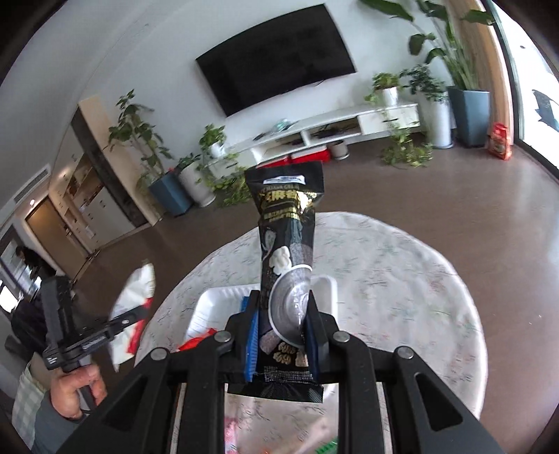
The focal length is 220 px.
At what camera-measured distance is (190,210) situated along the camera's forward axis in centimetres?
242.7

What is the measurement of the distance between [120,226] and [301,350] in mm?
3962

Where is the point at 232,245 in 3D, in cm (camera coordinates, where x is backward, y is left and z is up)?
(-56.1, 12.8, -0.7)

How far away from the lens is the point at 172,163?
216.7cm

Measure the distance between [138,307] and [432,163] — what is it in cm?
184.0

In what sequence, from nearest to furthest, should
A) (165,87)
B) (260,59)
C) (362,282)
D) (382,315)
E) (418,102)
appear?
(382,315), (362,282), (418,102), (260,59), (165,87)

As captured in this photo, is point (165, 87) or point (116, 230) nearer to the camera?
point (165, 87)

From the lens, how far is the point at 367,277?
0.332m

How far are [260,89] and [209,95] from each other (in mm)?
549

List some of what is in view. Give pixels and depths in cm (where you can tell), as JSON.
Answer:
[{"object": "tray", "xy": [209, 307], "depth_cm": 40.6}, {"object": "white packet", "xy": [134, 290], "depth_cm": 21.1}, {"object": "red packet", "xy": [195, 344]}, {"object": "black snack packet", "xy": [288, 223], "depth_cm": 11.5}]

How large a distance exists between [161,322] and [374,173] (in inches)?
62.34

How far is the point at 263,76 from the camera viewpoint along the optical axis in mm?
1518

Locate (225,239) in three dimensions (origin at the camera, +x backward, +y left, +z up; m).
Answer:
(-1.604, 0.419, 0.027)

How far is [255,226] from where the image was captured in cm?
156.2

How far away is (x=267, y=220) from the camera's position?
0.121m

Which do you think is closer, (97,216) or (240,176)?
(240,176)

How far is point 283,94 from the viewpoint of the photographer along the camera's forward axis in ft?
5.446

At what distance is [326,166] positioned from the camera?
1808 millimetres
